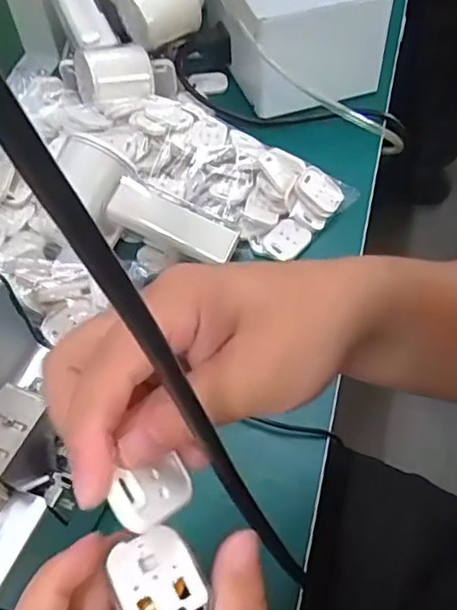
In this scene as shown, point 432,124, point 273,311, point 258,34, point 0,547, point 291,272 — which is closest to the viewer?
point 273,311

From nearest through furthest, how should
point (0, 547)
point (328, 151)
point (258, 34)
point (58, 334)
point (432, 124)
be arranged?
point (0, 547), point (58, 334), point (258, 34), point (328, 151), point (432, 124)

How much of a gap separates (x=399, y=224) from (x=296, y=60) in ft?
3.367

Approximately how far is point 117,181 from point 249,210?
106 millimetres

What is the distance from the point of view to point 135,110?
1.733 feet

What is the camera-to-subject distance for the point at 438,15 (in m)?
0.918

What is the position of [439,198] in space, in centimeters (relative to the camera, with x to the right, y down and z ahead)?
(52.8, -26.7, 145.6)

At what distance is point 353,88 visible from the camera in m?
0.571

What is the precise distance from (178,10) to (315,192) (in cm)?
21.4

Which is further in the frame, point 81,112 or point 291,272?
point 81,112

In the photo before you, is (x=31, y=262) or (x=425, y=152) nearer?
(x=31, y=262)

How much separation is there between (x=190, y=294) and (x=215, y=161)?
1.046 ft

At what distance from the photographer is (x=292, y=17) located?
493 mm

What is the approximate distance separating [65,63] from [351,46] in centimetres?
27.2

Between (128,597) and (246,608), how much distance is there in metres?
0.041

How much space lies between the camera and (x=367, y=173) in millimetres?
576

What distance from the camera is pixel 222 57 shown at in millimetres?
600

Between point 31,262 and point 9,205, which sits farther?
point 9,205

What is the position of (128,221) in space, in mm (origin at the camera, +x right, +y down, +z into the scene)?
(-74, -63, 455)

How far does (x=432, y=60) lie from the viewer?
1.037 meters

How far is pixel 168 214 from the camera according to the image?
458 mm

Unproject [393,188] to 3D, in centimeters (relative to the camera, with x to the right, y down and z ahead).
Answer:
(40.2, -28.3, 141.8)

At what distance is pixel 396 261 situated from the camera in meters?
0.276
